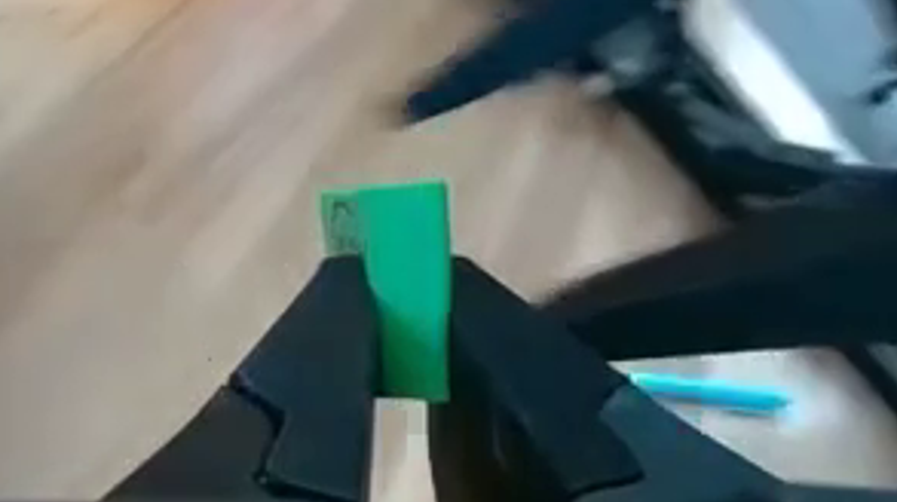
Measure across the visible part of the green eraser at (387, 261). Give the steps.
Real size ≈ 2.0 cm
Edges: (383, 185), (396, 395)
Size in pixels = √((396 - 383)² + (395 - 185)²) = 210 px
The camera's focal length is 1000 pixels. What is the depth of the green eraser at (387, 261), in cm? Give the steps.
Distance = focal length × real size / size in pixels = 1000 × 2.0 / 210 = 9.5 cm
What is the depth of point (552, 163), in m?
0.466
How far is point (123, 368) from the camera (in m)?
0.294
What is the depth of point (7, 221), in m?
0.291
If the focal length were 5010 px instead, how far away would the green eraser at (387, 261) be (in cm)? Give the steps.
Distance = focal length × real size / size in pixels = 5010 × 2.0 / 210 = 47.7 cm
